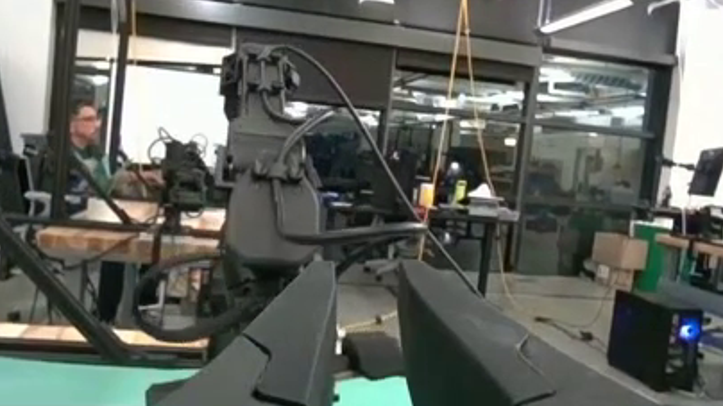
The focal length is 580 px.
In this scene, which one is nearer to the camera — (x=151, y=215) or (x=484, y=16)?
(x=151, y=215)

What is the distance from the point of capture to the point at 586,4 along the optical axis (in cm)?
477.5

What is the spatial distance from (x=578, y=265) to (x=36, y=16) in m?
4.442

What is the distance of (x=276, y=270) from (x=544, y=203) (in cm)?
475.4

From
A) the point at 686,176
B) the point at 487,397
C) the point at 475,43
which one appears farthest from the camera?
the point at 475,43

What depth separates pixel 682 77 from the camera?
4884 millimetres

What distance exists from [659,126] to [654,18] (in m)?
0.884

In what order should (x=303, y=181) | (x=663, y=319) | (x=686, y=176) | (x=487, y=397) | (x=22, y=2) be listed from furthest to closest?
(x=686, y=176) > (x=22, y=2) > (x=663, y=319) > (x=303, y=181) > (x=487, y=397)

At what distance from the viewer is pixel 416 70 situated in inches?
175.99

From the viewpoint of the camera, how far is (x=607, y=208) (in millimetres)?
4994

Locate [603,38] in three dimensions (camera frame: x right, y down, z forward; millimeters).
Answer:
(1971, -1344, 4829)

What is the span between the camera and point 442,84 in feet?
14.863

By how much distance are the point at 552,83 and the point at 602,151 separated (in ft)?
2.359

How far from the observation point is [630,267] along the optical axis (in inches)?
179.45

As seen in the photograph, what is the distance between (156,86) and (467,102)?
2.348 metres

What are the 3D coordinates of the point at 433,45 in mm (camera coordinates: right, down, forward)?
(545, -1198, 4445)

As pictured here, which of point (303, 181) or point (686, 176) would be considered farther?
point (686, 176)

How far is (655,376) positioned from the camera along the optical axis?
2966mm

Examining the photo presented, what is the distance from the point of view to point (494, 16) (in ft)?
15.060

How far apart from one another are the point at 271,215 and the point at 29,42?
376.9cm

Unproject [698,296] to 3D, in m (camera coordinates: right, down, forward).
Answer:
(1.764, 0.487, 3.156)

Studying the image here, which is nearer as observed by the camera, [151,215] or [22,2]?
[151,215]

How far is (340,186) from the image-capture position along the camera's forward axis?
160.61 inches
